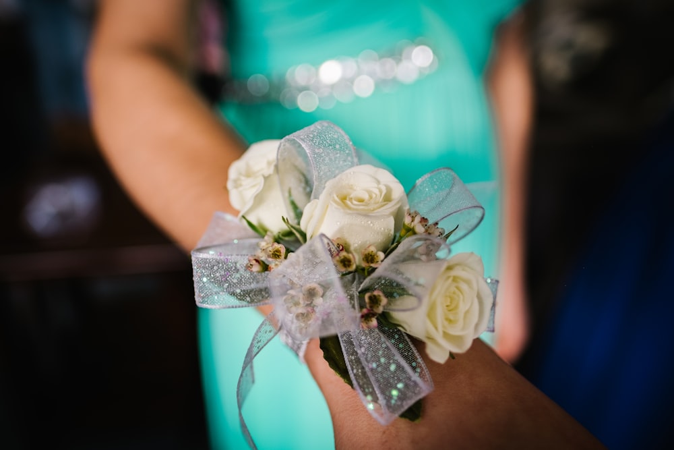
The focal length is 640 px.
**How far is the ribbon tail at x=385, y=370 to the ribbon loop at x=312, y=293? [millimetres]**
46 millimetres

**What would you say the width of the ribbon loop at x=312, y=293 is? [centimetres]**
3.9 centimetres

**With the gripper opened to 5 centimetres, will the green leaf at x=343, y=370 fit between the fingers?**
yes

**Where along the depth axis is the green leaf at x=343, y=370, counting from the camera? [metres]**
0.283 metres

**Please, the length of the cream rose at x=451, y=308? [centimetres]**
4.5 centimetres

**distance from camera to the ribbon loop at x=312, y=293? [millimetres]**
272 millimetres

